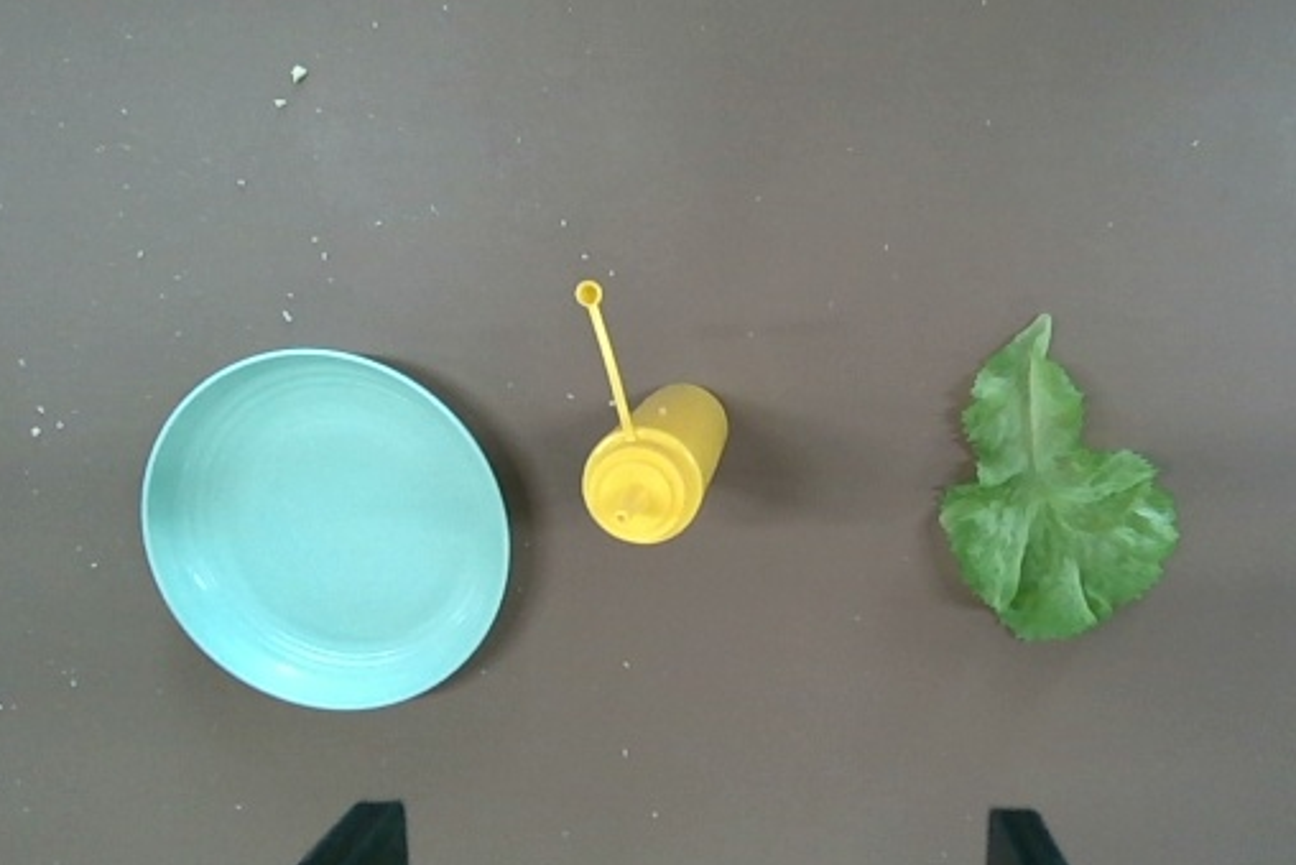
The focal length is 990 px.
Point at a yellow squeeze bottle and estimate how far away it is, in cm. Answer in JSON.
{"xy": [651, 468], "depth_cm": 37.6}
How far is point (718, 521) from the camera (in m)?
0.54
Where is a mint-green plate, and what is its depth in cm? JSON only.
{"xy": [325, 526], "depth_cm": 54.0}
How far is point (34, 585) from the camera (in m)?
0.56
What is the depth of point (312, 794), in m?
0.58
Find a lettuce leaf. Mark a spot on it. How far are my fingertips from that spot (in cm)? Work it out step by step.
Where the fingertips would meet: pixel (706, 830), depth ≈ 16.4 cm
Lettuce leaf: pixel (1054, 496), depth ≈ 51.8 cm
Forward = object depth - fingertip depth = 51.8 - 16.4 = 35.4 cm
Right of the fingertips ≈ 15.9 cm
Down from the fingertips ≈ -4.7 cm
Total distance = √(forward² + right² + down²) = √(35.4² + 15.9² + (-4.7)²) = 39.1 cm
